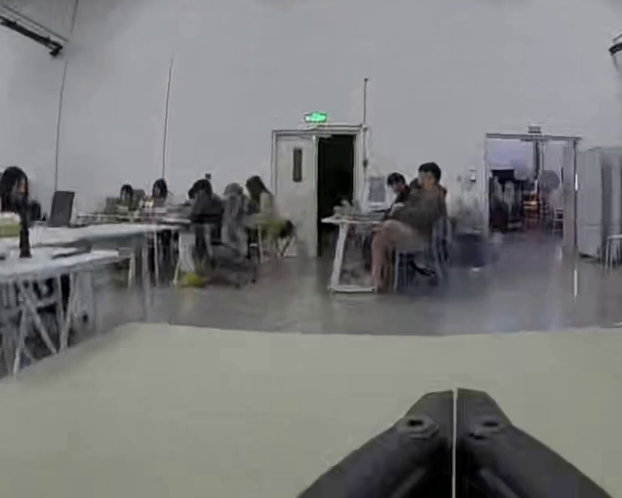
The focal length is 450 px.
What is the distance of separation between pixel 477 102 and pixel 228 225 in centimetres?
458.2

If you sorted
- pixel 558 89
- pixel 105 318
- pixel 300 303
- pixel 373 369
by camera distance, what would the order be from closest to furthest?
pixel 373 369, pixel 105 318, pixel 300 303, pixel 558 89

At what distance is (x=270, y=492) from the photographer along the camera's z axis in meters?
0.642

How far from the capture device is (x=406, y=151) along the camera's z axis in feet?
23.079

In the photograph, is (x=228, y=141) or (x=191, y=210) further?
(x=228, y=141)

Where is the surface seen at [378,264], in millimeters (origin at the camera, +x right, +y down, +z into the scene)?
(659, 160, 4471)

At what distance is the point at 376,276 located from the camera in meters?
4.525

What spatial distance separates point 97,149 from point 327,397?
8.134m

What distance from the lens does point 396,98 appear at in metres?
6.976

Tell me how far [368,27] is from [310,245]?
3.754 meters

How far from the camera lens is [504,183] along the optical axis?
729.4 centimetres

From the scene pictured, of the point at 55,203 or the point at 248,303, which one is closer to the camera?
the point at 55,203

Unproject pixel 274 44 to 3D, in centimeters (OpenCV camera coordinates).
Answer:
(-76.5, -338.0, 717.3)

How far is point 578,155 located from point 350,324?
5.360 meters

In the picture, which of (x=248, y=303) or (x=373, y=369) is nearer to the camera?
(x=373, y=369)

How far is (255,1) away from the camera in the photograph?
23.429 feet

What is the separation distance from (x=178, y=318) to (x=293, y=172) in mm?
4184

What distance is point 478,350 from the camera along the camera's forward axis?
1229 millimetres

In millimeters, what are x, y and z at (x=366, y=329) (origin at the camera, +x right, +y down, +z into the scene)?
(405, 607, 3389)

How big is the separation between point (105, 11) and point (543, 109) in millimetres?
8387

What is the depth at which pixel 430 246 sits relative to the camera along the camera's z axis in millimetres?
4284

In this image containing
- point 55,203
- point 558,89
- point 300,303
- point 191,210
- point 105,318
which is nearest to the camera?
point 55,203

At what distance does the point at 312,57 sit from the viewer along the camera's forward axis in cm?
710.3
